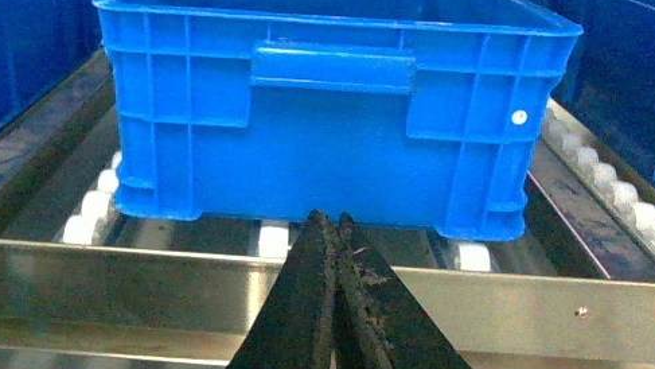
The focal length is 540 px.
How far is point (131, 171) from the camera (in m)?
0.384
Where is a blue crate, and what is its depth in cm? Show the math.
Location: (295, 77)
Edge pixels: (114, 72), (546, 100)
Apparent size = sqrt((546 - 114)^2 + (100 - 72)^2) = 433 px
Physical size: about 28.8 cm
Depth = focal length * physical size / apparent size = 540 * 28.8 / 433 = 35.9 cm
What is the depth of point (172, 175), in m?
0.389
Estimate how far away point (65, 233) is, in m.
0.398
